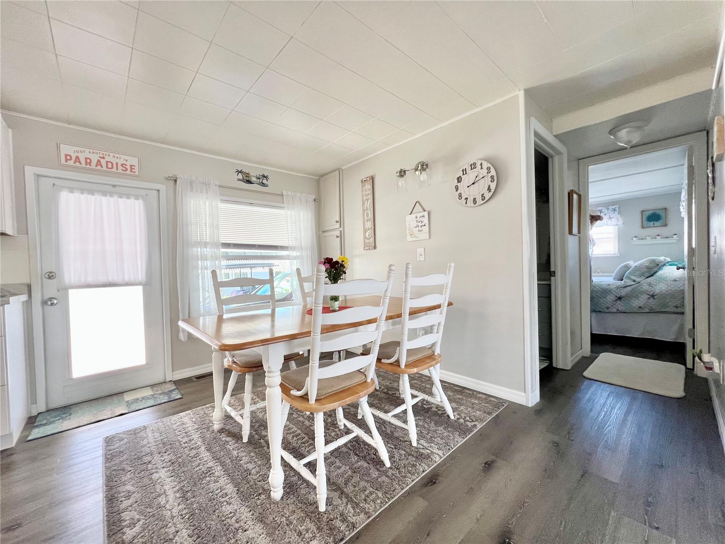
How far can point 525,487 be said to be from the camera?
1.44 meters

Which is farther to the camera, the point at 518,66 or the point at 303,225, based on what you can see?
the point at 303,225

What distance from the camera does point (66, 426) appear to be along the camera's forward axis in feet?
7.06

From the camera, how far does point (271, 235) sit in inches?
148

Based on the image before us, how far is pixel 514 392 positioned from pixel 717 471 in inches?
40.4

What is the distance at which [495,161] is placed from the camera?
7.84ft

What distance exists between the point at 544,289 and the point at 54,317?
4.67 metres

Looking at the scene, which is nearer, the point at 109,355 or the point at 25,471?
the point at 25,471

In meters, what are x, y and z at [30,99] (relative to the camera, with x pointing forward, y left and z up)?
(2.11, 2.39, 1.24)

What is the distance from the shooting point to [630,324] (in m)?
3.72

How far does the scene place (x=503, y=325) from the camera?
7.84 feet

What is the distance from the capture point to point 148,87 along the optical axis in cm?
203

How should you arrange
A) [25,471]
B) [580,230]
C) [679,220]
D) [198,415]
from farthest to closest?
[679,220]
[580,230]
[198,415]
[25,471]

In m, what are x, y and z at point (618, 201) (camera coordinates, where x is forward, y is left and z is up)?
(6.38, -5.57, 1.52)

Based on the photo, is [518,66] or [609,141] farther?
[609,141]

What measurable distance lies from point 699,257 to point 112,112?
5.23 metres

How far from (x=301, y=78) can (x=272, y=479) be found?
239cm

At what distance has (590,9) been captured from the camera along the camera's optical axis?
151 cm

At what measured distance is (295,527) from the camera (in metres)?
1.25

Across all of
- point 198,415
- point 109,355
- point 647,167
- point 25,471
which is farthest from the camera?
point 647,167

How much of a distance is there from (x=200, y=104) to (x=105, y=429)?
251 centimetres

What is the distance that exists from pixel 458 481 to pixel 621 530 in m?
0.64

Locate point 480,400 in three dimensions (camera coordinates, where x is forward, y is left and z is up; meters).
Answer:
(2.36, -0.95, -1.03)
